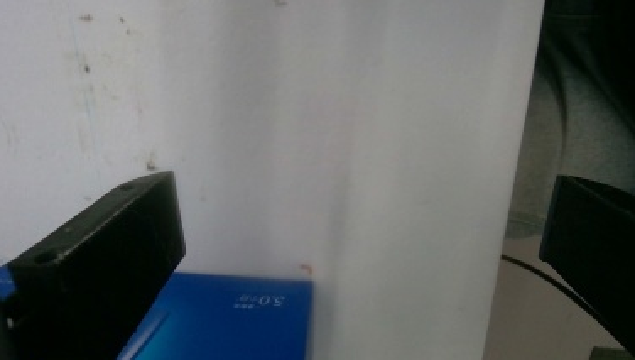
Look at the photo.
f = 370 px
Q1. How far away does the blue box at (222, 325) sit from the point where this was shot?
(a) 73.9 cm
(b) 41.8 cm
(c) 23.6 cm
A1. (c)

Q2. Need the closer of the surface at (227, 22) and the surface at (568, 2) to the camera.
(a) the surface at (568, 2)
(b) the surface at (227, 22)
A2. (b)

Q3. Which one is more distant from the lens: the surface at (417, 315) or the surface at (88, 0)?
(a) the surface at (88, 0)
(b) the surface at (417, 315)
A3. (b)

